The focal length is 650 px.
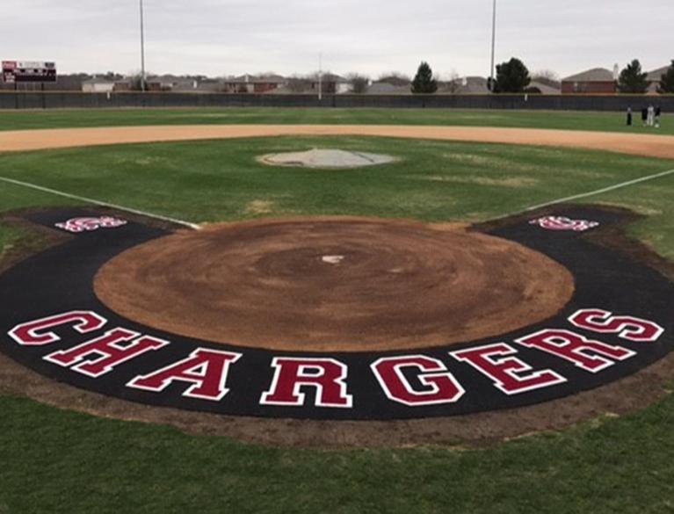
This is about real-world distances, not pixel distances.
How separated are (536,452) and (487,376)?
1.40 m

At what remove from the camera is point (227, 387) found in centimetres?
625

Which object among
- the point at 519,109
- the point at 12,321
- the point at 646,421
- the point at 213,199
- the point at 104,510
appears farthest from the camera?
the point at 519,109

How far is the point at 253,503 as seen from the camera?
446cm

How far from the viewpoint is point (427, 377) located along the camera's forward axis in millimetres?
6484

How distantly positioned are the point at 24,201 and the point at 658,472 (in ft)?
49.2

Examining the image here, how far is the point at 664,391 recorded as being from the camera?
6.25 meters

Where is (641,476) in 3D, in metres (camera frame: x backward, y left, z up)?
(-4.81, -2.26, -1.63)

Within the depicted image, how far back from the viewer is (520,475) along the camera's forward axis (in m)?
4.83

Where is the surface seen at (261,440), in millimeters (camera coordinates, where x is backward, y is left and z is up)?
(-5301, 617, -1500)

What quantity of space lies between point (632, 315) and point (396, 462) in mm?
4685

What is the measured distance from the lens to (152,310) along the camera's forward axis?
8.27 m

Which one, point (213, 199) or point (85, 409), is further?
point (213, 199)

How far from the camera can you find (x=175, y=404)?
5902mm

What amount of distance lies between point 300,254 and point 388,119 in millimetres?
42323

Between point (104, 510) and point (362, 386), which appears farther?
point (362, 386)

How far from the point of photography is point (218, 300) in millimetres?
8625

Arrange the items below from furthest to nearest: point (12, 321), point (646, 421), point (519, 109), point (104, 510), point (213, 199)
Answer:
point (519, 109) > point (213, 199) > point (12, 321) > point (646, 421) > point (104, 510)

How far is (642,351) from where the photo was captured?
23.5 ft

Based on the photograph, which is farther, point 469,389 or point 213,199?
point 213,199

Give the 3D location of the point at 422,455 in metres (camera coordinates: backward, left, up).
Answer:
(-5.09, -0.67, -1.56)

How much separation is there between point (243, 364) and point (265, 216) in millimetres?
7669

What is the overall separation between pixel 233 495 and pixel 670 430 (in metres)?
3.68
